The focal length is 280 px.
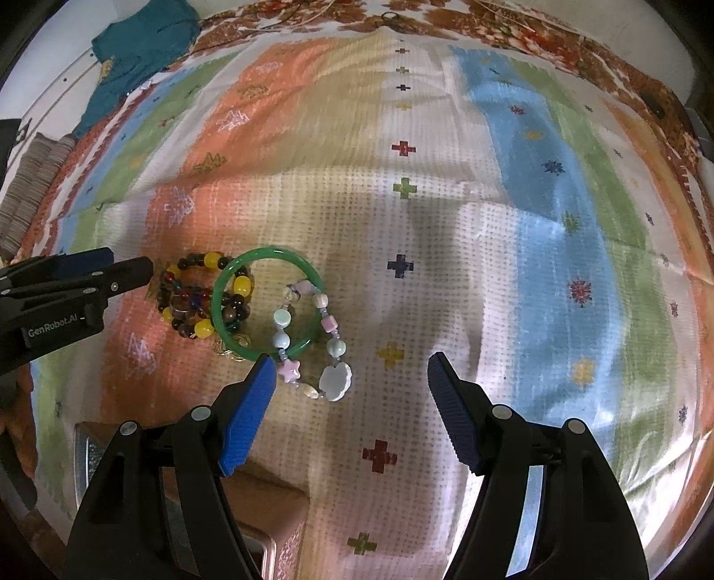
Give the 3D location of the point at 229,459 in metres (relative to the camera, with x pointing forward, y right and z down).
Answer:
(0.064, -0.038, 0.050)

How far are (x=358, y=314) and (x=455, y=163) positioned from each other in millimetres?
146

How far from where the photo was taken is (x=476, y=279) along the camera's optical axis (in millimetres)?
157

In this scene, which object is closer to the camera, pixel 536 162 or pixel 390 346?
pixel 390 346

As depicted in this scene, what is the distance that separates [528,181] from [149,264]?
28.8cm

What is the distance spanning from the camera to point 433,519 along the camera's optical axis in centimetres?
10.8

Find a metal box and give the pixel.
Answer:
(271, 531)

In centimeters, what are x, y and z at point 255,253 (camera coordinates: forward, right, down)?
(16.8, -6.5, -2.5)

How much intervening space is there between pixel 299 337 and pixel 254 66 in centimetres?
41.2

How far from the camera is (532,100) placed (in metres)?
0.237

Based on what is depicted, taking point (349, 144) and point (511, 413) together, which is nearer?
point (511, 413)

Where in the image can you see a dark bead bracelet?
(202, 297)

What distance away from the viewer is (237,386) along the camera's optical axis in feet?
0.293

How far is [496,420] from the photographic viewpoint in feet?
0.229

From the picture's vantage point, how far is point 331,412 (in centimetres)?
14.6

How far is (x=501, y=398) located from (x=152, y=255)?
0.951 feet

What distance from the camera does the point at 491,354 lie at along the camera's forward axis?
147 millimetres

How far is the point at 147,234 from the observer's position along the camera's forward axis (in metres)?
0.198

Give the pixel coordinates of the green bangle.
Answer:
[267, 255]

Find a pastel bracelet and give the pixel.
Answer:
(332, 346)

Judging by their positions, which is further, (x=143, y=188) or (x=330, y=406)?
(x=143, y=188)
